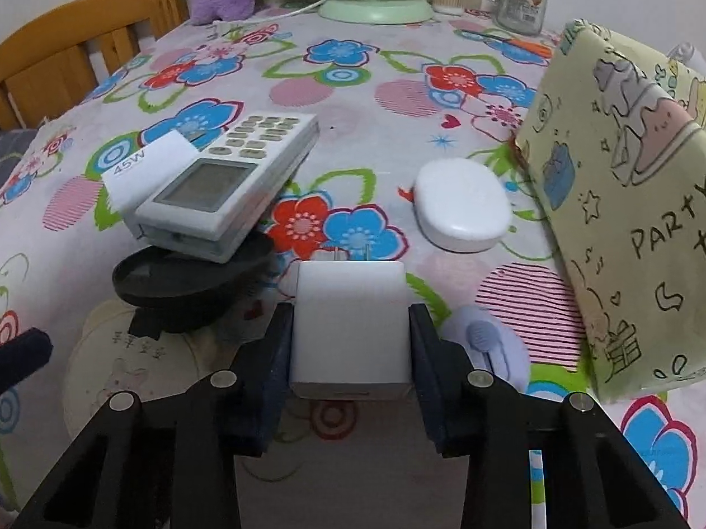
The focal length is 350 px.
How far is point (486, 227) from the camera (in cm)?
14.4
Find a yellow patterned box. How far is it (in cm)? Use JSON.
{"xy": [610, 117], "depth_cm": 9.9}
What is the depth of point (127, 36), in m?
0.522
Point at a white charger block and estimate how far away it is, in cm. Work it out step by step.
Position in the image: (352, 307)
Edges: (293, 330), (408, 330)
Apparent size = 408 - 293 = 115 px
Real size: about 3.7 cm
Distance from the camera = focal length * real size / apparent size = 350 * 3.7 / 115 = 11.3 cm
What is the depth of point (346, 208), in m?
0.175
